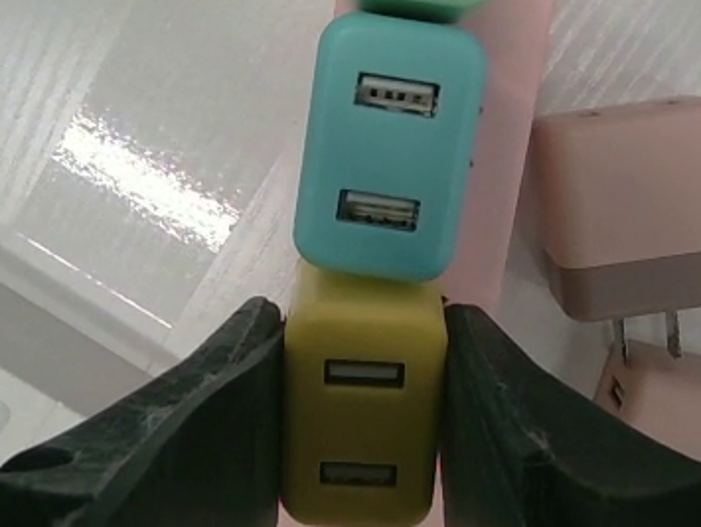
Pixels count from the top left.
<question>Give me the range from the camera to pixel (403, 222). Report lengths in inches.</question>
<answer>Roughly 4.7 in.</answer>
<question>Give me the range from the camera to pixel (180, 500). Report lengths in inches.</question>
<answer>Roughly 2.8 in.</answer>
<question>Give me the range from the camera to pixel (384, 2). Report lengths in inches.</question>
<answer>Roughly 4.4 in.</answer>
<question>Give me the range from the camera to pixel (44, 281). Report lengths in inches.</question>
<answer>Roughly 8.0 in.</answer>
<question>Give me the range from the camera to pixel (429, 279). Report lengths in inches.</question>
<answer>Roughly 4.8 in.</answer>
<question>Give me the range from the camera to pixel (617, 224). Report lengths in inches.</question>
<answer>Roughly 6.5 in.</answer>
